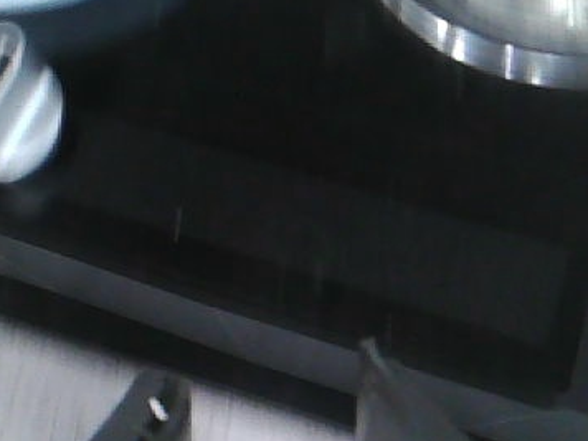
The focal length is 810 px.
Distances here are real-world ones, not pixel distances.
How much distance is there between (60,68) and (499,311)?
187mm

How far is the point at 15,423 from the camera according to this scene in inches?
10.97

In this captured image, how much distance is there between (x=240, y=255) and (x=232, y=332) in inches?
1.09

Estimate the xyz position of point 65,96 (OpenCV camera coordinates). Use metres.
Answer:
(-0.088, -0.048, 0.308)

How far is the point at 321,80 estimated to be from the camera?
1.011ft

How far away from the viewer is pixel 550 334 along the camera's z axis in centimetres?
27.9

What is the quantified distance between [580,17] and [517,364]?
0.421ft

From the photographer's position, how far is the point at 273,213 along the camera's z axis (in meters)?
0.293

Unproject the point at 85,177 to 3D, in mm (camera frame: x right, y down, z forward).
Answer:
(-78, -16, 299)

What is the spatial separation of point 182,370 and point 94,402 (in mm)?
32

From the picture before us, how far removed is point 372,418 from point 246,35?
23.6 cm

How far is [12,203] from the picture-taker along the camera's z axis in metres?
0.296

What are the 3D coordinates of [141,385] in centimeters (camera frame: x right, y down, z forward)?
(-2.0, 2.2, 10.6)

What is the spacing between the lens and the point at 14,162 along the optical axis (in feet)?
0.924

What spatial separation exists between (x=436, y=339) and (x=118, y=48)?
0.533 feet

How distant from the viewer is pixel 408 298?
0.930 ft

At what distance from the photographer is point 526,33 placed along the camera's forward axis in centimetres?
30.2

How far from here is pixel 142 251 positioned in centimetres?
29.0
